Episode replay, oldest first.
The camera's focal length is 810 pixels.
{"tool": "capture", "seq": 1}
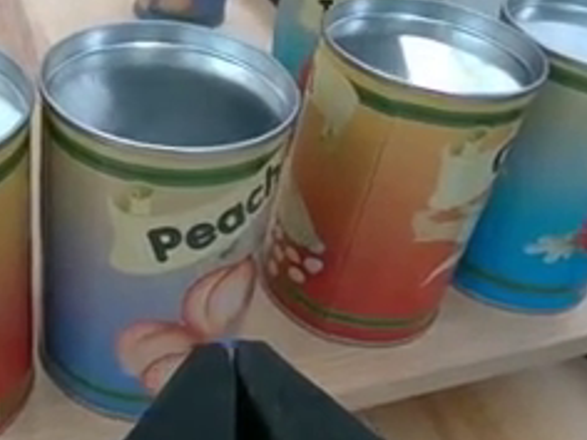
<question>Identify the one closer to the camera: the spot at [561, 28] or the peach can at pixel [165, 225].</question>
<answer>peach can at pixel [165, 225]</answer>
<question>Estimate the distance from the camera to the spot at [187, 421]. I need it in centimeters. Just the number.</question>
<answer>7.7</answer>
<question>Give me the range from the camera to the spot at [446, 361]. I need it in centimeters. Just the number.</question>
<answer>29.4</answer>
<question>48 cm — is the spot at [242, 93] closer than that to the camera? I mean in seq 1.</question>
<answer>yep</answer>
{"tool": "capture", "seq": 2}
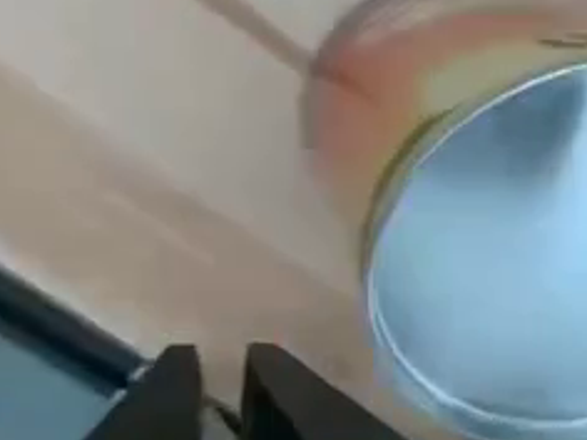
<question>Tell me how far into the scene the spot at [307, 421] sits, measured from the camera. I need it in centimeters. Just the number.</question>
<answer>8.0</answer>
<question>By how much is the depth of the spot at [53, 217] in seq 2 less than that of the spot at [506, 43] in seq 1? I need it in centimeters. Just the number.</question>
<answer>4.8</answer>
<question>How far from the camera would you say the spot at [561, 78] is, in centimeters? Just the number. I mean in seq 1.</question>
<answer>27.1</answer>
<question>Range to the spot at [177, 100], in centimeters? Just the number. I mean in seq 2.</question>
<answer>21.2</answer>
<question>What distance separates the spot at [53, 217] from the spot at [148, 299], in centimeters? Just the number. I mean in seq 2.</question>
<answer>3.7</answer>
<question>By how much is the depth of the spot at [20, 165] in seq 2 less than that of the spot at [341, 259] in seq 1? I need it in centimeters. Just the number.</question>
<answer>5.4</answer>
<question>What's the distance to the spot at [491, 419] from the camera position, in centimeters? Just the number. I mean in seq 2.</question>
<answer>14.4</answer>
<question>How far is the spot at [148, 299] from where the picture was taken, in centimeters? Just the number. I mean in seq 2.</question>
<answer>23.4</answer>
